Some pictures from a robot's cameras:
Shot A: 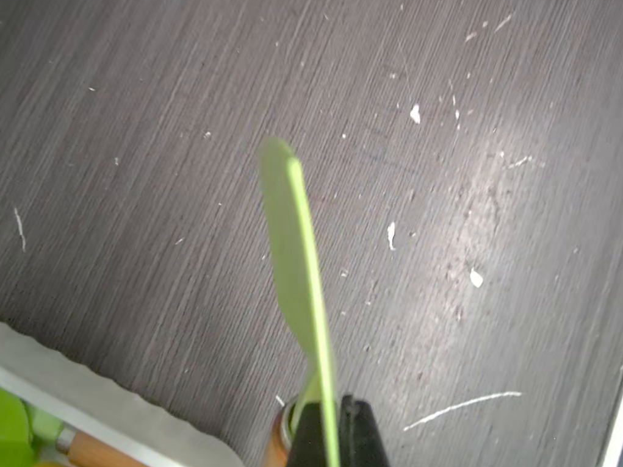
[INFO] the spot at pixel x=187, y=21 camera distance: 24.3 cm.
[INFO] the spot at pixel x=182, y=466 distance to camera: 17.7 cm.
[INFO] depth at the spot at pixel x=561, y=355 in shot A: 26.3 cm.
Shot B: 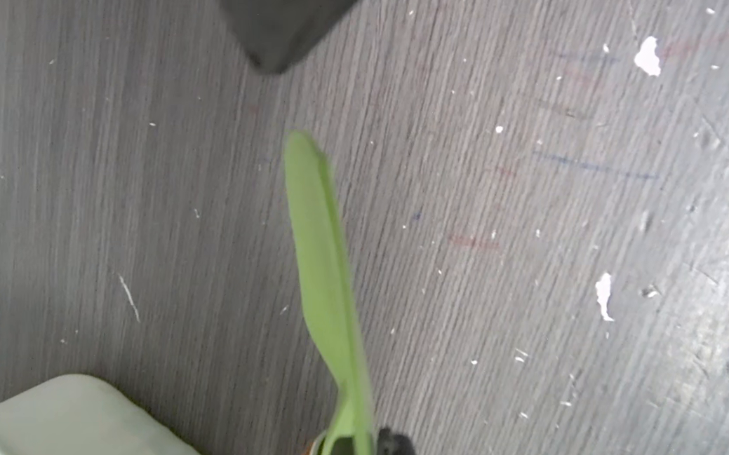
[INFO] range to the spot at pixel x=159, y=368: 23.2 cm.
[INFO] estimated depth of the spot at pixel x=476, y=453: 18.9 cm.
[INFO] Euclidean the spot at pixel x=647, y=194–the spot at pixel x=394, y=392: 11.5 cm.
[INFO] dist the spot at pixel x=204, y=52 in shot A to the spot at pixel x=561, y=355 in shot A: 28.7 cm.
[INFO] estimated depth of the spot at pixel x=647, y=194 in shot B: 15.3 cm.
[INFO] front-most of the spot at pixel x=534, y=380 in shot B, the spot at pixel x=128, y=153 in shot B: The spot at pixel x=534, y=380 in shot B.
